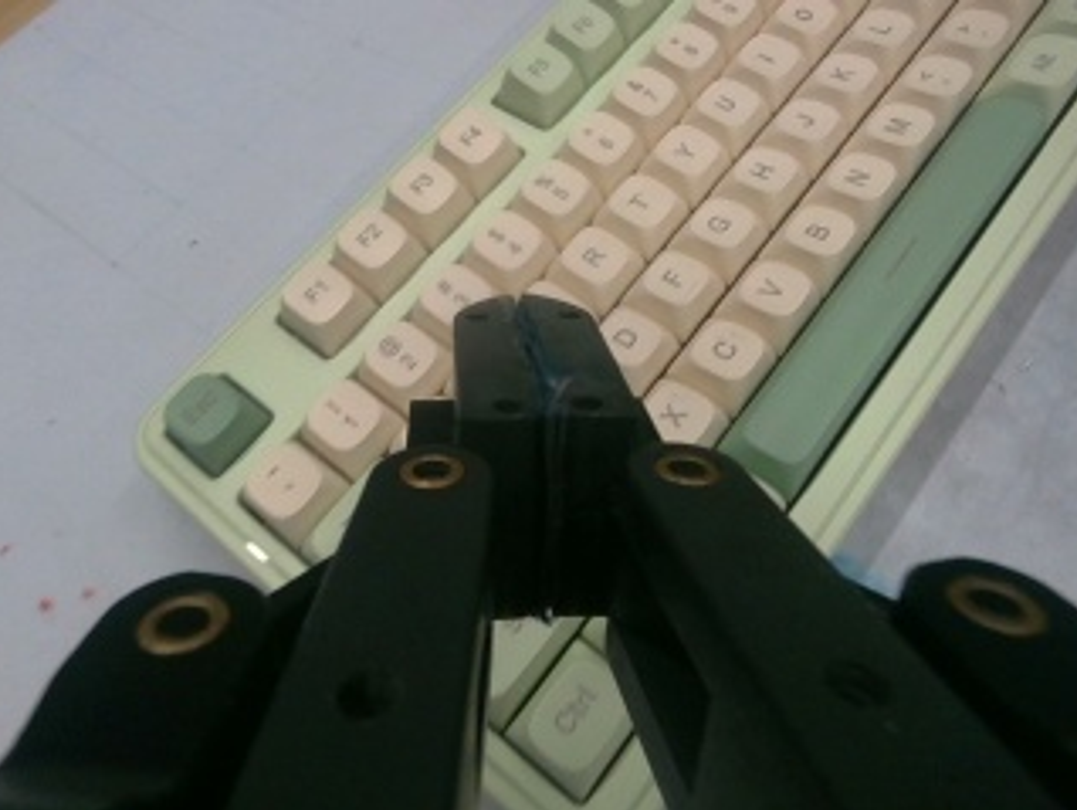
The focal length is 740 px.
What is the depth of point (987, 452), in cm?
16.6
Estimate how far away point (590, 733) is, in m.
0.130
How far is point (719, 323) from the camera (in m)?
0.160
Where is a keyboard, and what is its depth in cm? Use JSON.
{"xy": [763, 174], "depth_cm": 17.5}
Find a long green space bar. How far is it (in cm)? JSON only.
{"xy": [784, 432], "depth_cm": 14.8}
